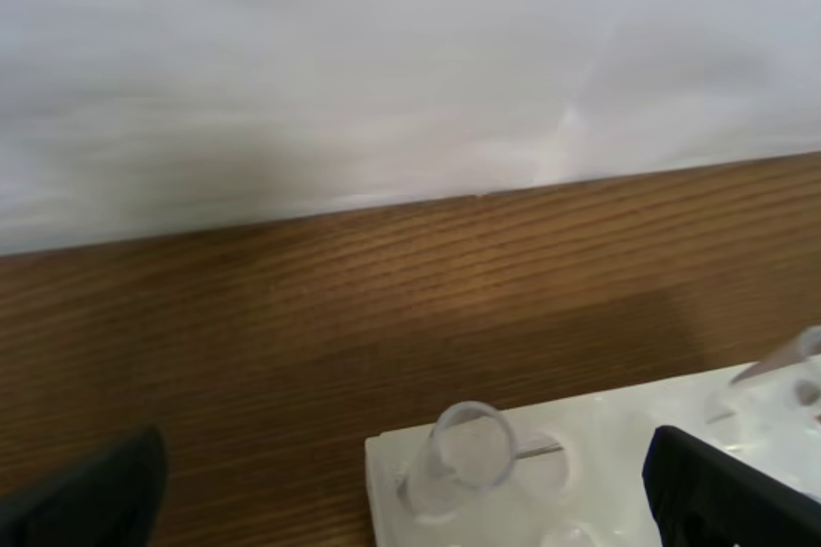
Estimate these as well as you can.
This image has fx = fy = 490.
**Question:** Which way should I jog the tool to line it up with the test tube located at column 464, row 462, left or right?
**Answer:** That's right.

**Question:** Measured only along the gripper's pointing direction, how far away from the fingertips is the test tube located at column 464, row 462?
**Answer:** 0.9 in.

